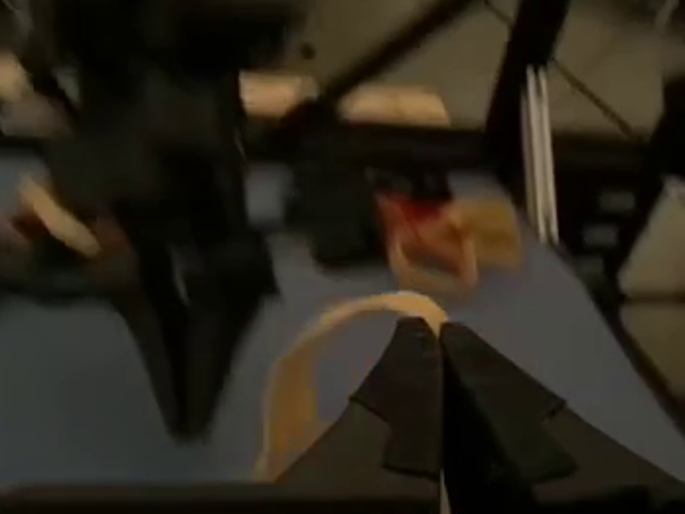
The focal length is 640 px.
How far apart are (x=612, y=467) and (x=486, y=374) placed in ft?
0.083

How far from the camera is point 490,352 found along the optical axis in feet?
0.298

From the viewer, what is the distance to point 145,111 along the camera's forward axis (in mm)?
248

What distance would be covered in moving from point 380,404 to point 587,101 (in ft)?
11.013

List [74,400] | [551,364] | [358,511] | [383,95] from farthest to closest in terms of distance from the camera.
[383,95]
[551,364]
[74,400]
[358,511]

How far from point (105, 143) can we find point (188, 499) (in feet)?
0.786

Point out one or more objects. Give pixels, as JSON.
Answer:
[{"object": "tan band", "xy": [312, 358]}]

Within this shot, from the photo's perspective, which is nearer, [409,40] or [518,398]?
[518,398]

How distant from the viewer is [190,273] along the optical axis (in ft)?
0.943

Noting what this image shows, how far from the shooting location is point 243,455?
1.111 ft

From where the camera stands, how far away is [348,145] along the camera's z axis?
0.596 metres

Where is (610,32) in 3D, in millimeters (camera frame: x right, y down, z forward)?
(1778, -1482, 4069)

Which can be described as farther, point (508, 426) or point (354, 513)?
point (508, 426)

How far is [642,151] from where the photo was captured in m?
0.691

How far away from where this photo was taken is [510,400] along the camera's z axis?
0.075 metres

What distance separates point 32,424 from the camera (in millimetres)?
335

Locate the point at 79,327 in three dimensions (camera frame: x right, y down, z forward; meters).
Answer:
(-0.155, 0.041, 0.391)
